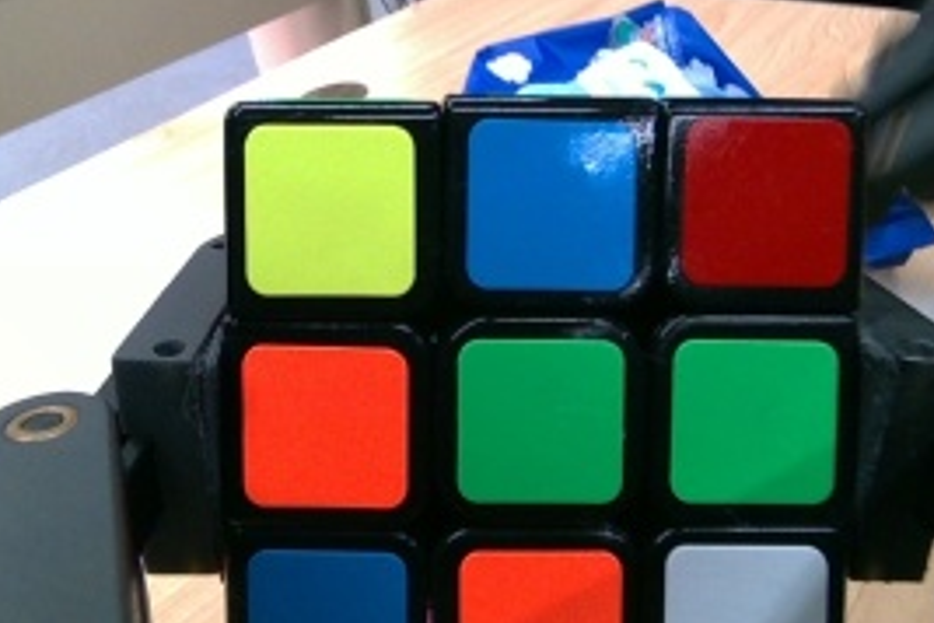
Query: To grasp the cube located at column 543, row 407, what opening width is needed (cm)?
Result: 1.5cm.
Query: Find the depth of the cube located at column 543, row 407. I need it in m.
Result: 0.072m.
